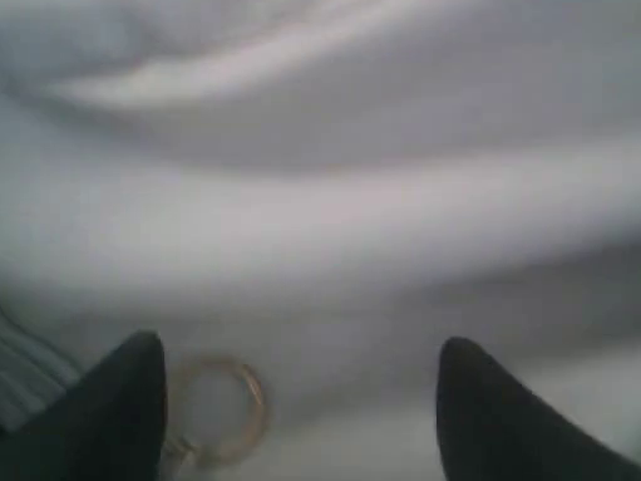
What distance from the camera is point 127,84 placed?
0.21 m

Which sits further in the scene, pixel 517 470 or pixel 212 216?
pixel 212 216

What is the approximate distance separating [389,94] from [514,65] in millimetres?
42

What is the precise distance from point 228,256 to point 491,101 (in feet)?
0.33

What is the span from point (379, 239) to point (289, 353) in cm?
4.6

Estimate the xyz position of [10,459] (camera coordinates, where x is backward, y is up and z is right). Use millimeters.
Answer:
(-75, -26, -37)

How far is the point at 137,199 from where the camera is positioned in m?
0.20

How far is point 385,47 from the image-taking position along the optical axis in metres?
0.20

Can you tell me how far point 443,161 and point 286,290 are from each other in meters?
0.07

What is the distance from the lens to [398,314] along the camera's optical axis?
19.7 cm

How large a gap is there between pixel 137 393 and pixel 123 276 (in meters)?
0.10

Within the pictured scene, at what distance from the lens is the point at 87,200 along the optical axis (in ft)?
0.66

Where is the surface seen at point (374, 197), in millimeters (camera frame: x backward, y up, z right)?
(-198, 14, 17)

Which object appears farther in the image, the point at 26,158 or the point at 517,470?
the point at 26,158

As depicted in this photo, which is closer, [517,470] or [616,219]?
[517,470]

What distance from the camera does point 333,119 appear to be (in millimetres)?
205

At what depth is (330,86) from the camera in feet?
0.67

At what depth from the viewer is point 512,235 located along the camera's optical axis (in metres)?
0.19

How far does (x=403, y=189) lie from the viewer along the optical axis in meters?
0.20

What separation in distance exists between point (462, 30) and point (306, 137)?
0.06 m

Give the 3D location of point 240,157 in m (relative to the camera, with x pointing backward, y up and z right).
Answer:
(-0.204, 0.028, -0.027)
